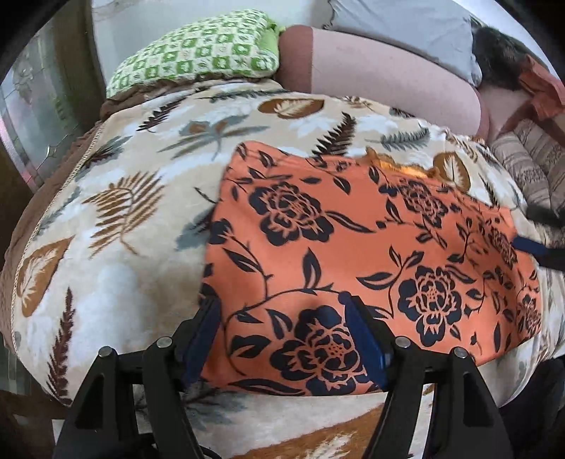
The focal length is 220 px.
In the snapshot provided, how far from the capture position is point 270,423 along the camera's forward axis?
0.397 feet

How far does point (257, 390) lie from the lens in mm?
120

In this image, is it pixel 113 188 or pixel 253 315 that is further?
pixel 113 188

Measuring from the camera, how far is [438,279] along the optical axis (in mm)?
162

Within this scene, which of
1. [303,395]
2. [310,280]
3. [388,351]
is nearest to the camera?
[388,351]

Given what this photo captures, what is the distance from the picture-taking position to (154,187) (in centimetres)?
24.1

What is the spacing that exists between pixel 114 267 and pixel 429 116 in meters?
0.82

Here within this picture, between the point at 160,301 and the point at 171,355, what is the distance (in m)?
0.11

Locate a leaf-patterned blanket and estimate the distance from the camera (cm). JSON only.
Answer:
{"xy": [124, 219], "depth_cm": 20.8}

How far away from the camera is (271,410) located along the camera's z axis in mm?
127

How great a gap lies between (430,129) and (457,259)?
441mm

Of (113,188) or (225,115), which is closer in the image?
(113,188)

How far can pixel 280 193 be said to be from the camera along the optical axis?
208 millimetres

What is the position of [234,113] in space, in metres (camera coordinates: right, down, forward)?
(-0.092, -0.251, 0.363)

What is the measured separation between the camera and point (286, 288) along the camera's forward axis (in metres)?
0.16

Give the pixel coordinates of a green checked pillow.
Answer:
[198, 49]

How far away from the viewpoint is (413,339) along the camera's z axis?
0.14 metres

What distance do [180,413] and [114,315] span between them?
16.0 centimetres

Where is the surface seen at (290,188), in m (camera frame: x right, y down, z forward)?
(0.009, -0.055, 0.216)

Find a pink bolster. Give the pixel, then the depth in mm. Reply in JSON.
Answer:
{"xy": [371, 71], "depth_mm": 431}
